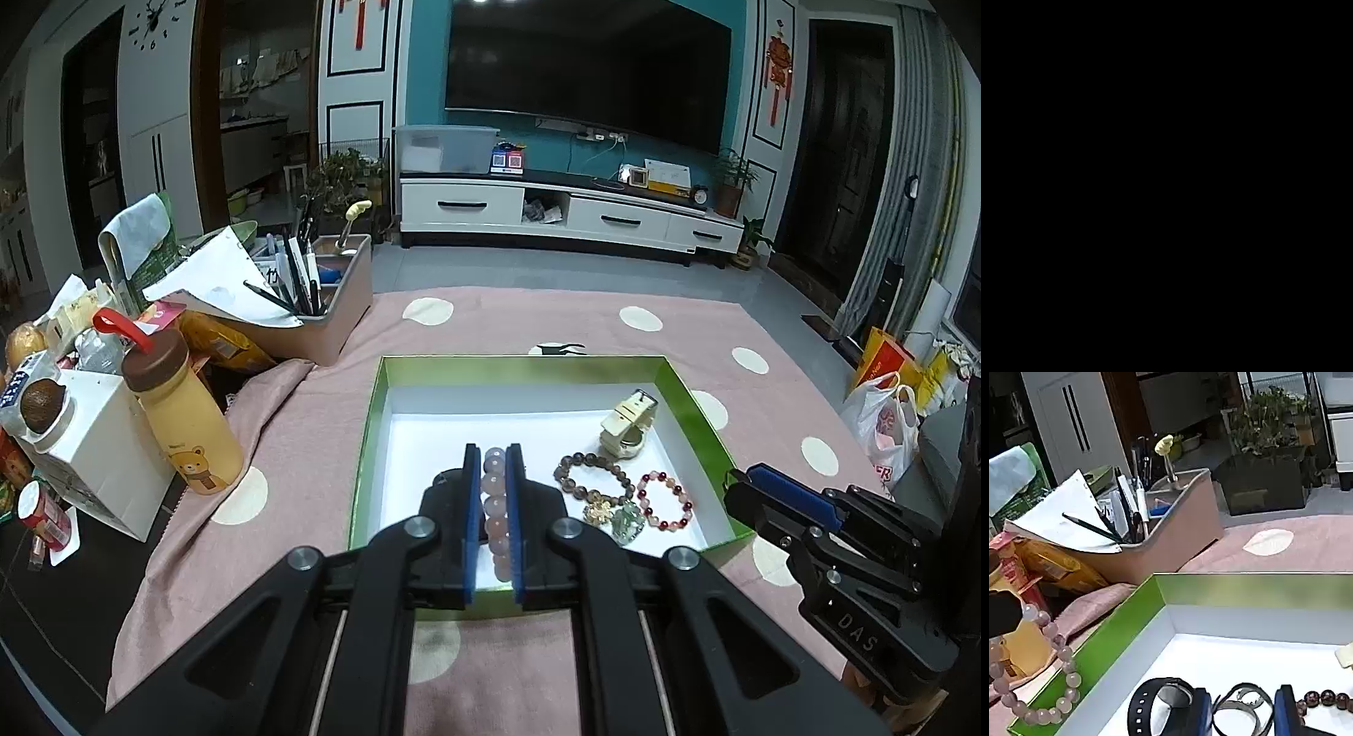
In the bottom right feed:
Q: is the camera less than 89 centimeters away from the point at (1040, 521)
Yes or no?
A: yes
